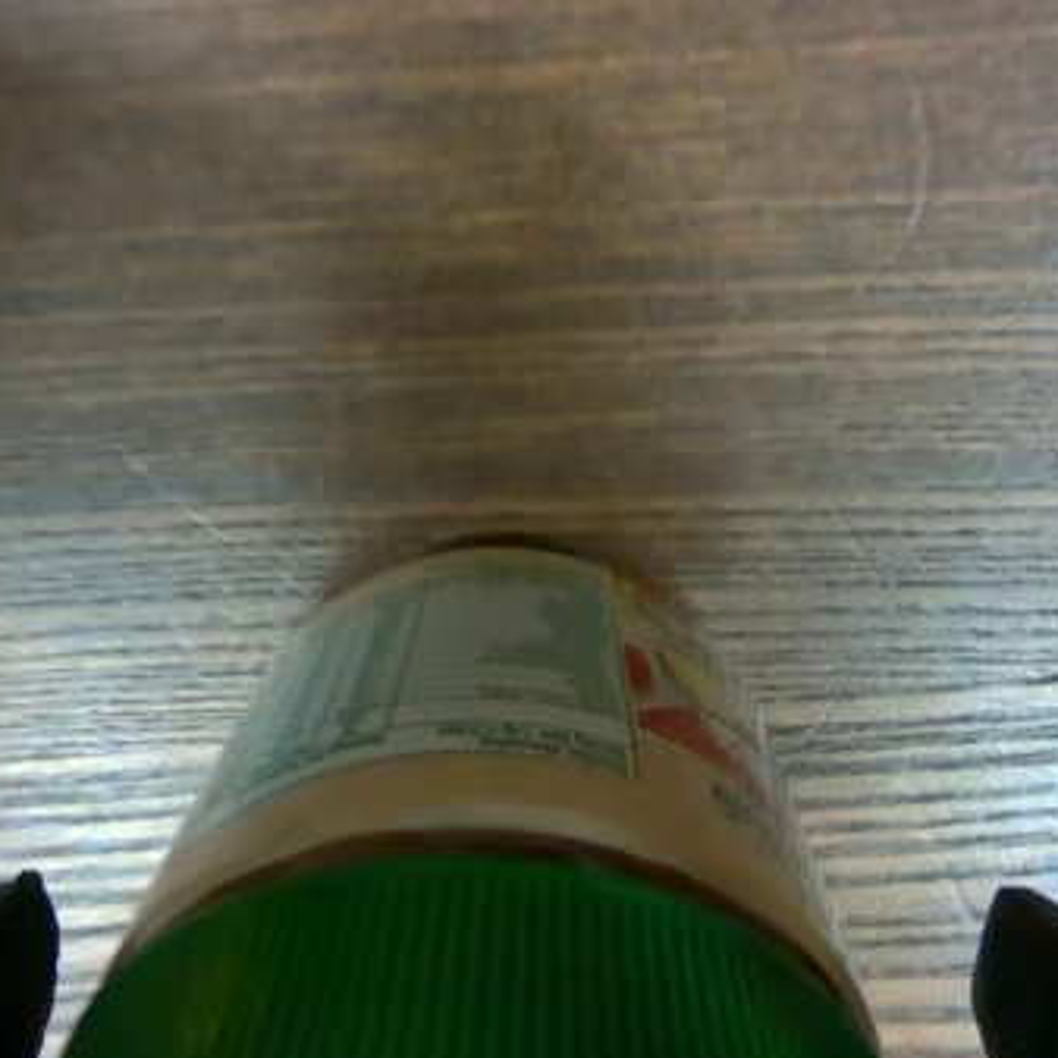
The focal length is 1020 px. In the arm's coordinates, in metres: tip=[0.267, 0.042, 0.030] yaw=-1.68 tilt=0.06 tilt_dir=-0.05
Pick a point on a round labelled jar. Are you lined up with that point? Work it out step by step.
Round labelled jar: pixel (485, 927)
Spot straight below the gripper: (516, 706)
Offset right in the picture ≈ -0.001 m
Offset up in the picture ≈ 0.022 m (as if seen from straight overhead; perspective puts the point's pixel below the landing spot)
Picture right, in the arm's axes = (cos(yaw), sin(yaw)) = (cos(-1.68), sin(-1.68)) = (-0.109, -0.994)
Picture up, in the arm's axes = (-sin(yaw), cos(yaw)) = (0.994, -0.109)
Move = offset right * picture right + offset up * picture up = -0.001 * (-0.109, -0.994) + 0.022 * (0.994, -0.109) = (0.022, -0.001) m
New position = tip + move = (0.267, 0.042) + (0.022, -0.001) = (0.289, 0.041) m
Distance to move = sqrt(0.022^2 + (-0.001)^2) = 0.022 m
Lined up (within 0.02 m)? 0.022 >= 0.02, so no
